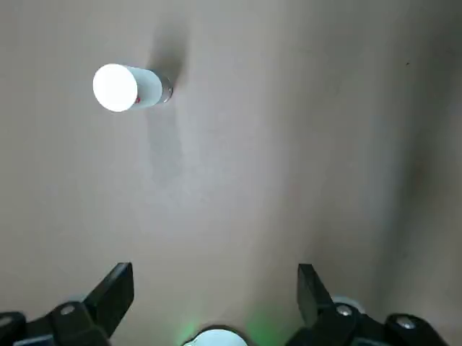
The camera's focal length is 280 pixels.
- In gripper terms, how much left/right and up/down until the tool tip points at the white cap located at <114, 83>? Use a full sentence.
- In its own frame, the gripper should go toward the white cap located at <114, 83> by 0.147 m left and 0.145 m up.
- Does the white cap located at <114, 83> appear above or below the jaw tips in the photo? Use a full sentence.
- The white cap located at <114, 83> appears above the jaw tips in the photo.
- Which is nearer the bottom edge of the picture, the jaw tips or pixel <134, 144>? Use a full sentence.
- The jaw tips are closer to the bottom edge than pixel <134, 144>.
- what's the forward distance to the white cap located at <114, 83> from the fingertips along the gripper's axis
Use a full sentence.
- In the pointing direction, the distance still to close between the jaws and the white cap located at <114, 83> is 0.220 m.
